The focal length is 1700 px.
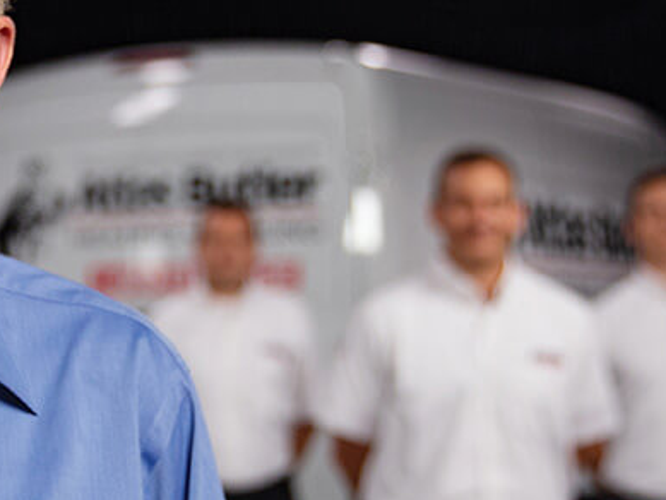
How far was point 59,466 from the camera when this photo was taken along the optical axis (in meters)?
1.18

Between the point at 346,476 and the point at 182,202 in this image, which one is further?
the point at 182,202

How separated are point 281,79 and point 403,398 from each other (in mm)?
1622

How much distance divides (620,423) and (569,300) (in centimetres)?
39

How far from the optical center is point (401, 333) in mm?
4466

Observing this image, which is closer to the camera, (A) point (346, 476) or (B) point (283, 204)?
(A) point (346, 476)

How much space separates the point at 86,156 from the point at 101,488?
4.73 metres

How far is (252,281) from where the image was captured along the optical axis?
18.0 feet

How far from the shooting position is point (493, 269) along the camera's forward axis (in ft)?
14.9

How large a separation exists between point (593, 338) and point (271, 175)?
4.78ft

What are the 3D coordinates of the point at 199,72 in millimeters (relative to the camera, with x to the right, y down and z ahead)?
(-450, -602, 5775)

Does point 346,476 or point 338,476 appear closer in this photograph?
point 346,476

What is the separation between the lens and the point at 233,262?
535 centimetres

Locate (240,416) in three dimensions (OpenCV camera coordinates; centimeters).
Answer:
(-28, 51, 518)

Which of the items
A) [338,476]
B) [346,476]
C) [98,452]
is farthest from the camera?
[338,476]

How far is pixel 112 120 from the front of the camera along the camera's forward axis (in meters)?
5.82

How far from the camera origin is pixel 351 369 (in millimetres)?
4510

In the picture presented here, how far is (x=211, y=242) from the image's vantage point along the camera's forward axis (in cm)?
536

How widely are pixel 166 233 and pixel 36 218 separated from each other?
0.51 metres

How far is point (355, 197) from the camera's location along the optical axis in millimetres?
5633

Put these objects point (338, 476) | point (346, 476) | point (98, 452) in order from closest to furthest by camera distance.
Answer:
point (98, 452) → point (346, 476) → point (338, 476)

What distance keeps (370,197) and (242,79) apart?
0.59m

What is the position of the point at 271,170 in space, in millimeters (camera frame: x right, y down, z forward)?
(-204, -264, 5675)
